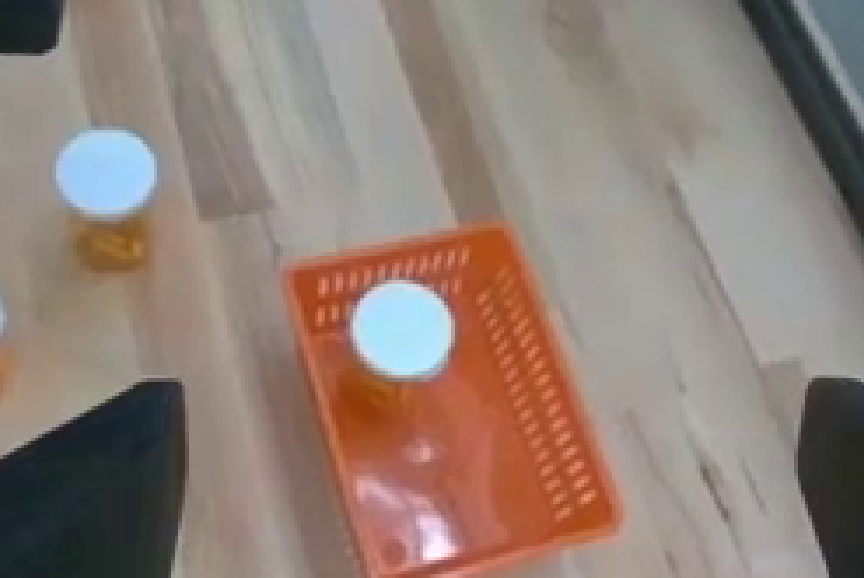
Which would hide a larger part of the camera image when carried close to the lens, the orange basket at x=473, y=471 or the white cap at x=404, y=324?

The orange basket

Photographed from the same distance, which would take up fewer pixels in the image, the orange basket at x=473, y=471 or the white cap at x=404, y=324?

The white cap

